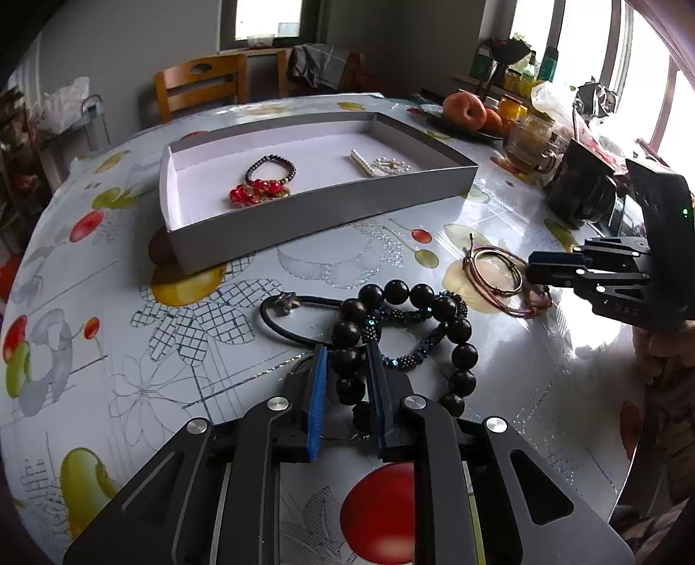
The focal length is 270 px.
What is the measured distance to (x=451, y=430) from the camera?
62 millimetres

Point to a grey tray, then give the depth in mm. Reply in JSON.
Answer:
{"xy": [330, 209], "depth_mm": 181}

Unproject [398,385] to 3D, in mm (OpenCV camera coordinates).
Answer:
(18, 34, 88)

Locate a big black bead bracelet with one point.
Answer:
(417, 330)

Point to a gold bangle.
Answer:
[498, 270]

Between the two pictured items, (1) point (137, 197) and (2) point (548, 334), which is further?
(1) point (137, 197)

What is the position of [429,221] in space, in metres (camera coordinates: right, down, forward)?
(0.072, -0.059, 0.224)

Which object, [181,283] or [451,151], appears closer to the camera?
[181,283]

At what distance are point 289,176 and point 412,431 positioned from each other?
235 millimetres

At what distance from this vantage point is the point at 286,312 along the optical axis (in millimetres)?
147

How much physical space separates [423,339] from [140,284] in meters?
0.190

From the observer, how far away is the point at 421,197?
0.752 ft

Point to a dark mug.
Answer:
(578, 191)

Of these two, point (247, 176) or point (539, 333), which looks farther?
point (247, 176)

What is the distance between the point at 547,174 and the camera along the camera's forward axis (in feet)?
1.073

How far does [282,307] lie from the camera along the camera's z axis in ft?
0.490

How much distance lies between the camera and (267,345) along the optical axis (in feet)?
0.439

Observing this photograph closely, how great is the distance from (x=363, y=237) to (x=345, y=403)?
0.403 feet

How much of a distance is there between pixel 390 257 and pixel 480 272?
73 mm

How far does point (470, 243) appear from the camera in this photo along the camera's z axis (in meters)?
0.212

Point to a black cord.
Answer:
[287, 322]

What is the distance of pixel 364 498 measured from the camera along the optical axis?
0.294ft
